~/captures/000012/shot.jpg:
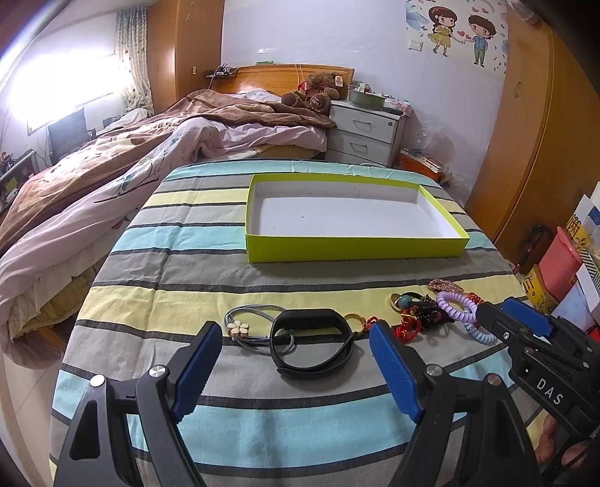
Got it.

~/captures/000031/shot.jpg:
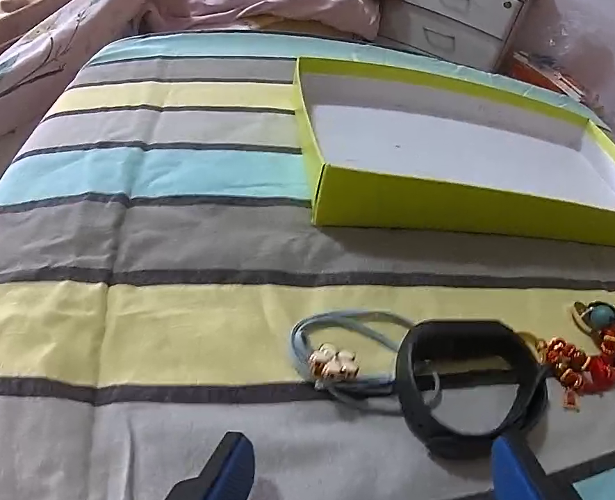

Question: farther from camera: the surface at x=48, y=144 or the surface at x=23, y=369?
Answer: the surface at x=48, y=144

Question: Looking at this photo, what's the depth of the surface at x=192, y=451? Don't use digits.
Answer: thirteen centimetres

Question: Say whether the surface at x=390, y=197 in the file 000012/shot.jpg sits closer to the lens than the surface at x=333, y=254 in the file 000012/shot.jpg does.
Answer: nope

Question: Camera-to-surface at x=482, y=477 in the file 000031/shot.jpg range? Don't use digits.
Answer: thirteen centimetres

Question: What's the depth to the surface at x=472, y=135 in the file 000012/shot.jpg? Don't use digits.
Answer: one hundred four centimetres

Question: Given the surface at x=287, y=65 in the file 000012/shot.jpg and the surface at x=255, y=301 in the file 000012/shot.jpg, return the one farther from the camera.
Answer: the surface at x=287, y=65 in the file 000012/shot.jpg

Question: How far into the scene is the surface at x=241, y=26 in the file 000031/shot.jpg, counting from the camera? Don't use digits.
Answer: eighty-one centimetres

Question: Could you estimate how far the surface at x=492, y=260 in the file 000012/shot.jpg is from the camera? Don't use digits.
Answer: twenty-six centimetres

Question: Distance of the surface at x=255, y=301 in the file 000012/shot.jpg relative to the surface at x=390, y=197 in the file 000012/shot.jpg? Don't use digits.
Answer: twenty-eight centimetres

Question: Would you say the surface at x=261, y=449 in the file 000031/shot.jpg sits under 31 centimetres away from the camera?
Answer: yep

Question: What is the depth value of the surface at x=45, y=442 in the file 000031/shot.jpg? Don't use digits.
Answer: twelve centimetres

